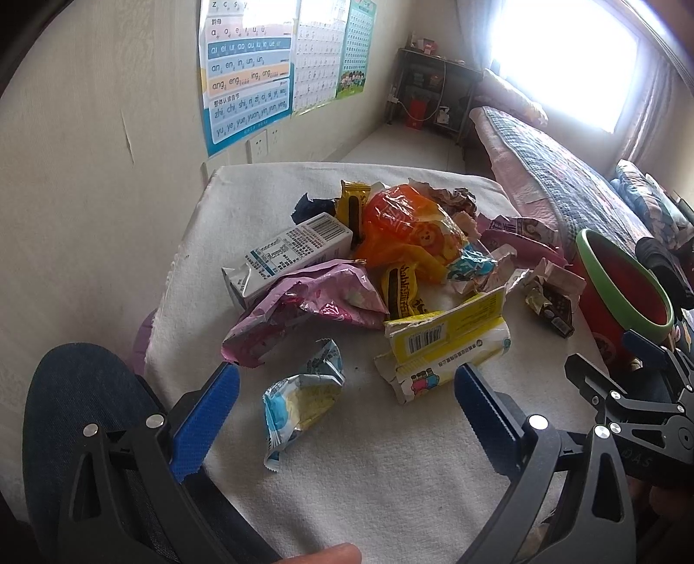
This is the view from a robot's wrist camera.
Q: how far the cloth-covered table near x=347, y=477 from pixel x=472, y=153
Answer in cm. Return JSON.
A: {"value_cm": 187.9}
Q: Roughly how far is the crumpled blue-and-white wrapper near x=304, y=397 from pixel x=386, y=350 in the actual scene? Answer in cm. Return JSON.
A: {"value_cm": 9.0}
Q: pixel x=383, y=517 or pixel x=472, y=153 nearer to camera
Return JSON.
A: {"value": "pixel x=383, y=517"}
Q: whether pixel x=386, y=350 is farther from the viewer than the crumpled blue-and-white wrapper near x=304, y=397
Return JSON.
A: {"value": true}
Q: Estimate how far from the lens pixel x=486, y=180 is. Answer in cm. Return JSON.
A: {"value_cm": 47.8}
